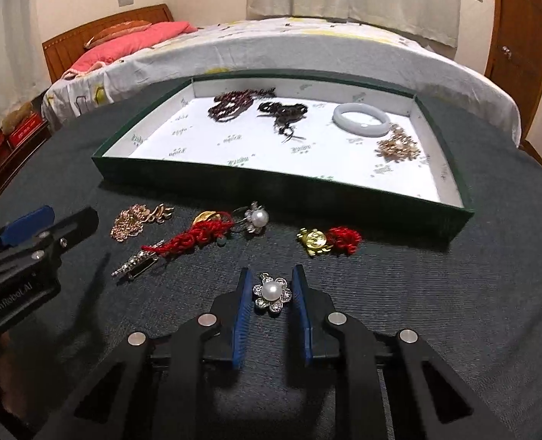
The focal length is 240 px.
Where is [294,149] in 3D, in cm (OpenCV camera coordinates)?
(2.2, -6.5, 20.9)

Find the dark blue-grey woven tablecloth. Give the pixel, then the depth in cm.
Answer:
(442, 305), 10.9 cm

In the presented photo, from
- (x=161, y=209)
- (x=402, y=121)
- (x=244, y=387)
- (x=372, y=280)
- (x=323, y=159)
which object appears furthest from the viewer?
(x=402, y=121)

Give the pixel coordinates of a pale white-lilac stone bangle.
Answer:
[361,119]

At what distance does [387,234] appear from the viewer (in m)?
0.15

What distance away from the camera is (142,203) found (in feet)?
0.59

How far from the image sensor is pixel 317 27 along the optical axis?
2.144ft

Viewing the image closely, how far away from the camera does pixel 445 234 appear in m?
0.13

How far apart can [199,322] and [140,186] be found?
0.17 m

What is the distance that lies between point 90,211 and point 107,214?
0.07m

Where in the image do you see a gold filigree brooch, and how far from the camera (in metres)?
(398, 148), 0.187 metres

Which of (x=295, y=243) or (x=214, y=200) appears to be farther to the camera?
(x=214, y=200)

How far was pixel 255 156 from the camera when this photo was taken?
8.09 inches

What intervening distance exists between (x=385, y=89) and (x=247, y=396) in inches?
13.19

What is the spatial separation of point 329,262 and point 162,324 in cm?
10.6

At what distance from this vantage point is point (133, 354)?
0.180ft

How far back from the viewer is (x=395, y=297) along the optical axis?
11.8 centimetres

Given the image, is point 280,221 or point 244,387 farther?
point 280,221

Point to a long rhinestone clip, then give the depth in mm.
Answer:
(137,263), 136 mm

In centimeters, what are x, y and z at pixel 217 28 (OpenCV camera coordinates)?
(-32.8, -116.8, 105.2)

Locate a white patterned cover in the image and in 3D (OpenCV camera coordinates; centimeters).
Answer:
(308,48), at (8.4, -38.9, 42.6)

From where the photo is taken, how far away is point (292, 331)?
0.369ft

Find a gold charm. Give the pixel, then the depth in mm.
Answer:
(193, 238), 143 mm
